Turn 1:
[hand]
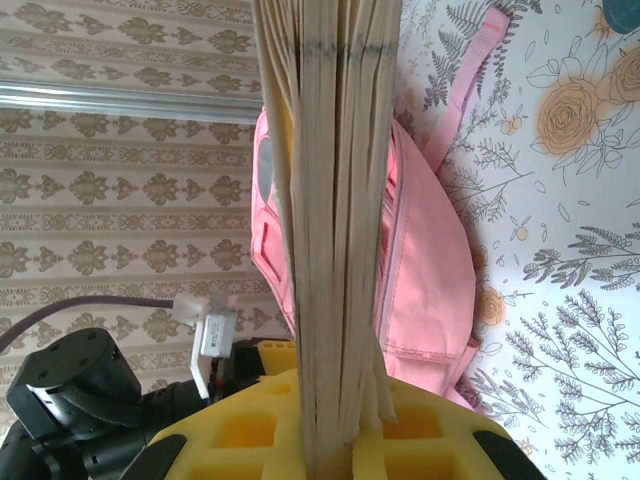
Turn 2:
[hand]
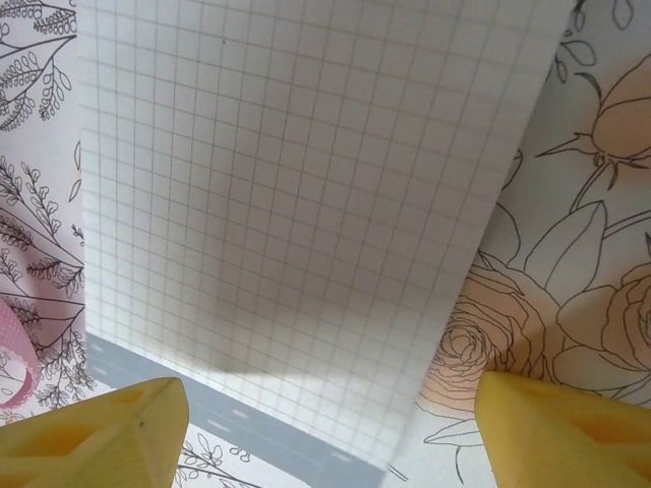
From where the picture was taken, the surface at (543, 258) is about 0.079 m away.
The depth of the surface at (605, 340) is 0.080 m.
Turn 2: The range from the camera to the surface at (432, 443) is 0.102 m.
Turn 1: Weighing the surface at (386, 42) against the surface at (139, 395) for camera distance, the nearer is the surface at (386, 42).
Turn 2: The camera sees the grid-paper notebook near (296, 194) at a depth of 0.092 m.
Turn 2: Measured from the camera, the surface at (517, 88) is 0.071 m away.
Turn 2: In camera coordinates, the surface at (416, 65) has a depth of 0.074 m.
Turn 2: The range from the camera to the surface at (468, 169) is 0.077 m.
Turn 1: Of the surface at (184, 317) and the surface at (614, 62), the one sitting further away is the surface at (184, 317).
